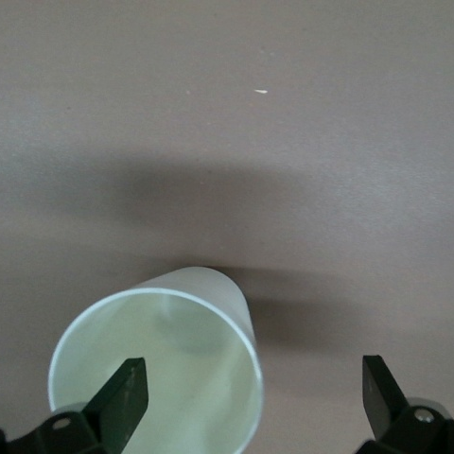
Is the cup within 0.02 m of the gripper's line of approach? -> No.
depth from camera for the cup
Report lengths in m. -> 0.208 m.
